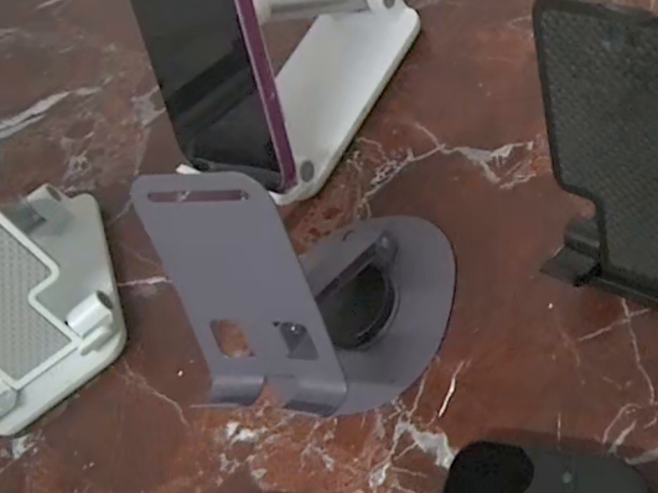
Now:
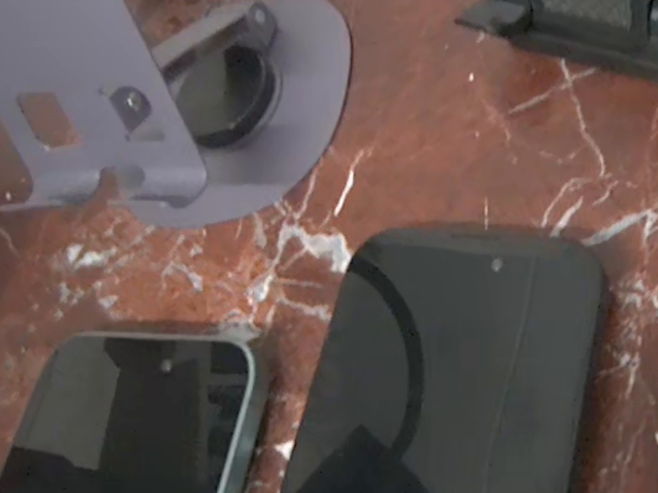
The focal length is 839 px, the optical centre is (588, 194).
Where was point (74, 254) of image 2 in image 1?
[232, 430]
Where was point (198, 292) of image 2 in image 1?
[330, 473]
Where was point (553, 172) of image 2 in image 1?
[613, 396]
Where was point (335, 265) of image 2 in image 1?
[439, 460]
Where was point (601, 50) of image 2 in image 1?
[654, 297]
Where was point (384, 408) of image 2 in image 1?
out of view
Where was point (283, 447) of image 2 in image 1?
out of view
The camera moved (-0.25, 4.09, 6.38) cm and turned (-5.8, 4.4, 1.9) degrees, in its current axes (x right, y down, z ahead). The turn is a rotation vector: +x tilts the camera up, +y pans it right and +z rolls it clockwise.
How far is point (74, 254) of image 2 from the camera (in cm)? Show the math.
Match in image 1: (232, 430)
Lens distortion: small, but non-square pixels can throw off triangulation
Depth ≈ 26.1 cm
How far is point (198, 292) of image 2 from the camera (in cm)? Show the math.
Match in image 1: (330, 473)
Lens distortion: small, but non-square pixels can throw off triangulation
Depth ≈ 24.3 cm
